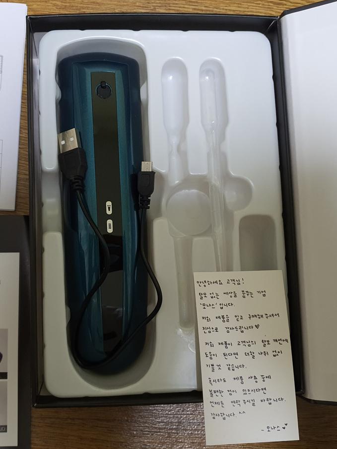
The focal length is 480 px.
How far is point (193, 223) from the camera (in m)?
0.265
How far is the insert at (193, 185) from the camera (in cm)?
28.9
